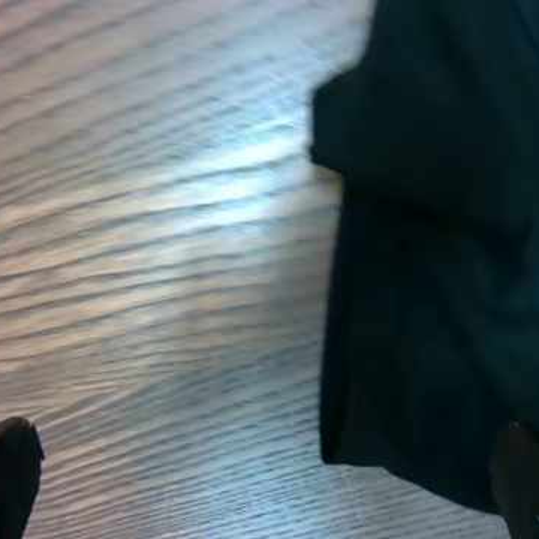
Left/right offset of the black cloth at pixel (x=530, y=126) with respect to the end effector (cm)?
8.1 cm right

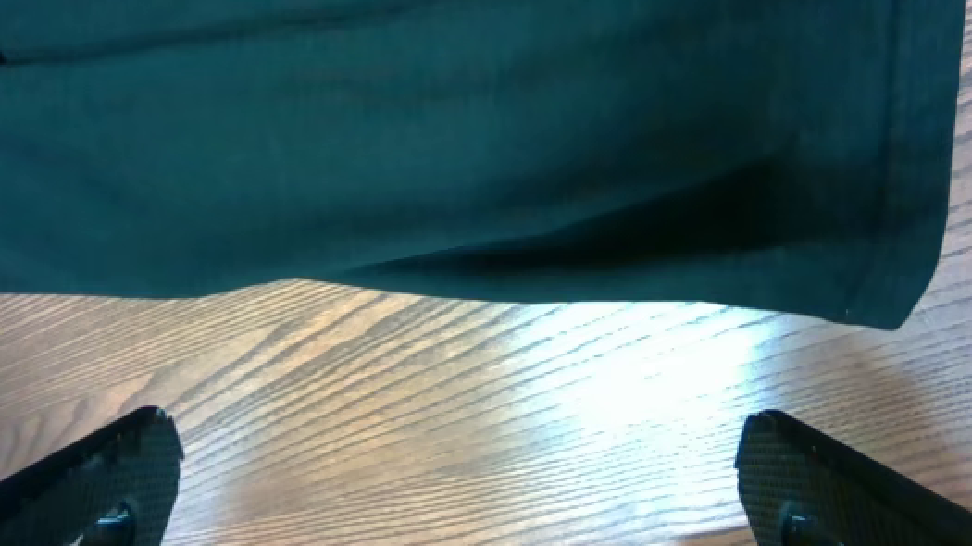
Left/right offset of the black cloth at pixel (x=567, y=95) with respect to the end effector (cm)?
4.1 cm right

